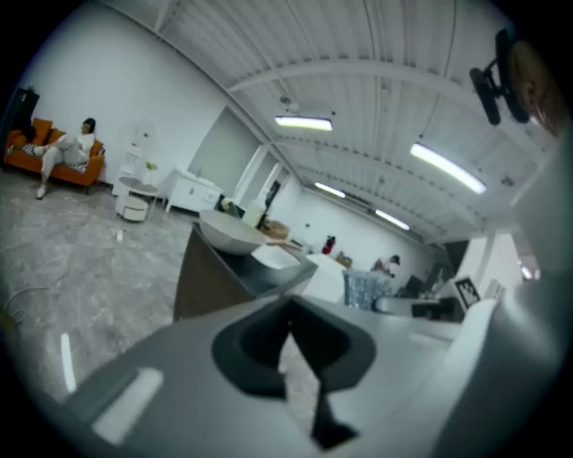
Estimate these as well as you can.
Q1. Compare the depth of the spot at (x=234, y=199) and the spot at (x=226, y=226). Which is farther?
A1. The spot at (x=234, y=199).

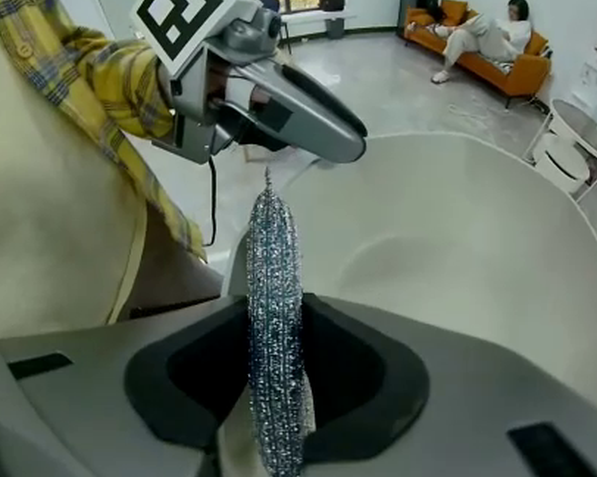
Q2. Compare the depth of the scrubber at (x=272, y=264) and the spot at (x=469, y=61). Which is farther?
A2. The spot at (x=469, y=61).

